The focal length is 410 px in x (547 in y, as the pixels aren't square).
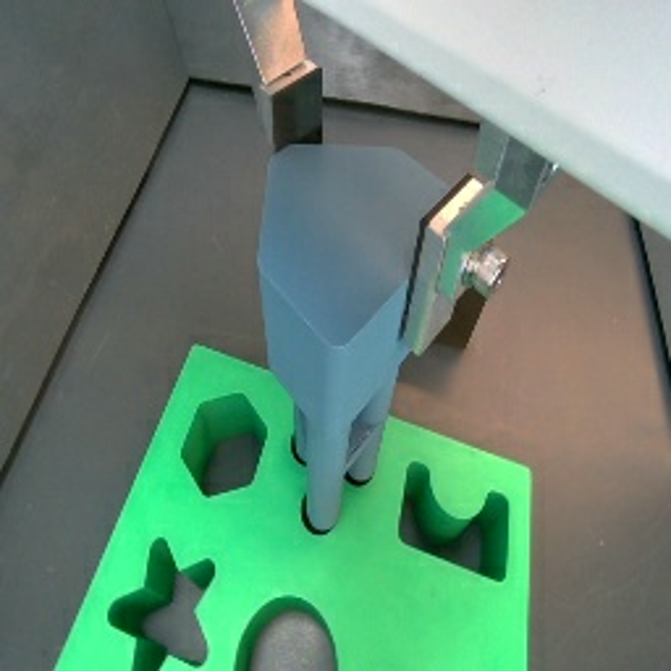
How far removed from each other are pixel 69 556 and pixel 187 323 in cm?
15.2

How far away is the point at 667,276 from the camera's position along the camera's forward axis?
1.194 feet

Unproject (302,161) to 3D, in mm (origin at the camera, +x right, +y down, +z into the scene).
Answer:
(-9, -50, 154)

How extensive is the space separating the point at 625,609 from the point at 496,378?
13.9 centimetres

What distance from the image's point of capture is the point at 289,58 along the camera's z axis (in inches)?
5.57

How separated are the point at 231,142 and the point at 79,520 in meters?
0.312

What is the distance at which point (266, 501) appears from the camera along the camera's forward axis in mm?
240

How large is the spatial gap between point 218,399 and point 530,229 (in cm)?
32.3

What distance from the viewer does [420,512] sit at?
0.894 feet

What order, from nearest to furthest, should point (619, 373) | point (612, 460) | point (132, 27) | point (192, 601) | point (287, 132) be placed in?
point (287, 132) → point (192, 601) → point (612, 460) → point (619, 373) → point (132, 27)

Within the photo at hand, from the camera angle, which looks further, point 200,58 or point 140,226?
point 200,58

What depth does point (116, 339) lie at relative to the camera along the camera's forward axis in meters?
0.342

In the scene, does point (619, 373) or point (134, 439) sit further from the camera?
point (619, 373)

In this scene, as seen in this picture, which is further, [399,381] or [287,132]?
[399,381]

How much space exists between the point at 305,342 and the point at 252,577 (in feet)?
0.442

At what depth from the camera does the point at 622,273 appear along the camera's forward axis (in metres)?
0.381

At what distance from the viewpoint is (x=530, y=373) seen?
1.101ft

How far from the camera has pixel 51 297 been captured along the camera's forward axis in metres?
0.329

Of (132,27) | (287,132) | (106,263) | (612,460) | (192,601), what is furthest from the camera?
(132,27)

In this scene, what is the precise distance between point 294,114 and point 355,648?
7.60 inches

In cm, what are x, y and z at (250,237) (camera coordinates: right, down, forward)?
(-7.4, -7.2, 39.1)

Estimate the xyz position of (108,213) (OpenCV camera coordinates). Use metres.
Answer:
(-0.203, -0.087, 0.379)

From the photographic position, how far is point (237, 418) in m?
0.290
